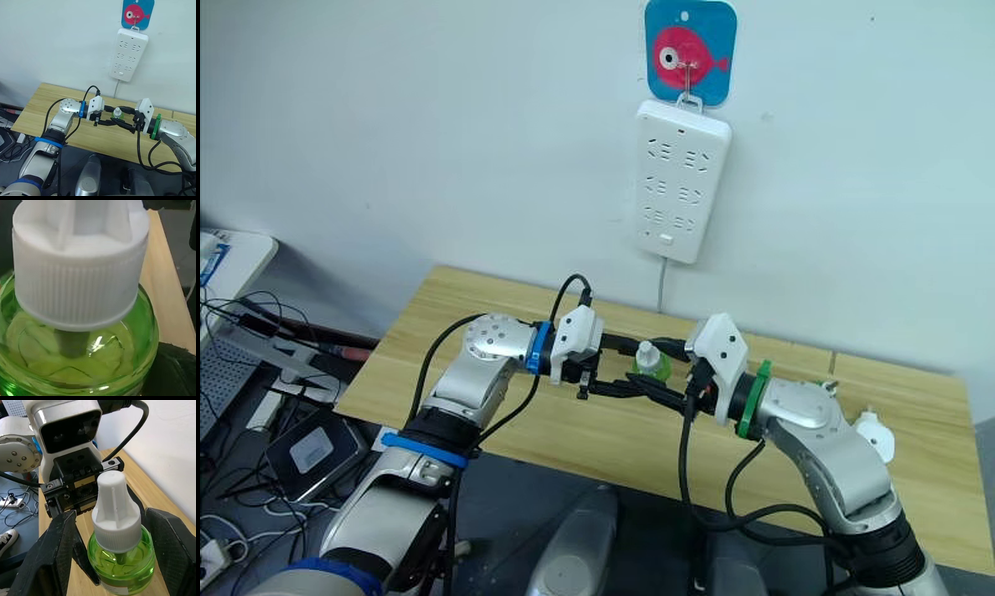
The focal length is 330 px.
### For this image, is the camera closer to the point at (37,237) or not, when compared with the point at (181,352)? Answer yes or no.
yes

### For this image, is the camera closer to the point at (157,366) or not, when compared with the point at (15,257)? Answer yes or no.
no

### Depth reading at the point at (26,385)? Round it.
About 0.07 meters.

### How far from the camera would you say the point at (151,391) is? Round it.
Roughly 0.09 meters.

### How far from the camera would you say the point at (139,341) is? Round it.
Maybe 0.08 meters.

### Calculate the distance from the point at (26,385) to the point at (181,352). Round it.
About 0.04 meters, straight-line.

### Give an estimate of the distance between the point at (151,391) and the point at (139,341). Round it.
My estimate is 0.02 meters.

